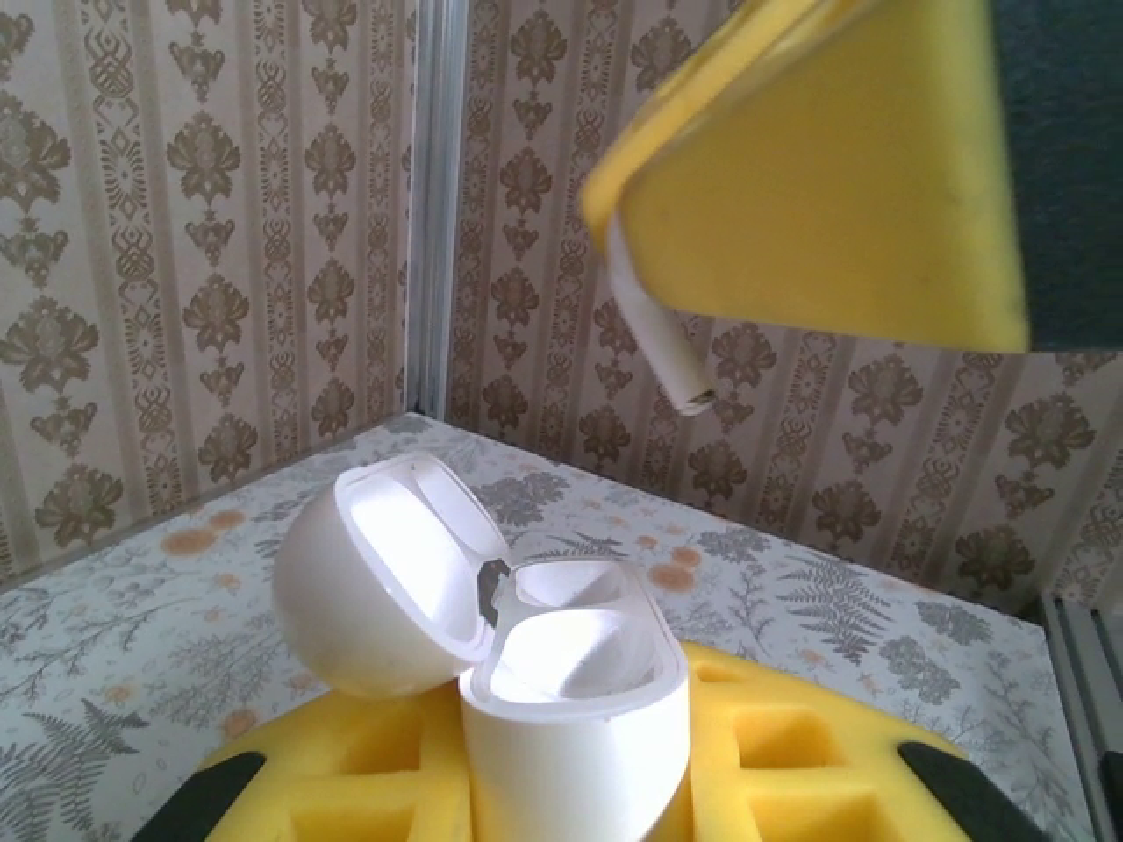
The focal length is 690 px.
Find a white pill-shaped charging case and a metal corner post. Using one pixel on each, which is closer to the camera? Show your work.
White pill-shaped charging case: at (404, 595), depth ≈ 5.6 cm
Metal corner post: at (434, 325), depth ≈ 87.2 cm
Depths: 5.6 < 87.2
Closer to the camera: white pill-shaped charging case
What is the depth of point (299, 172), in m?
0.660
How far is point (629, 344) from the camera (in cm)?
77.3
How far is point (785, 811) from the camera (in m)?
0.055
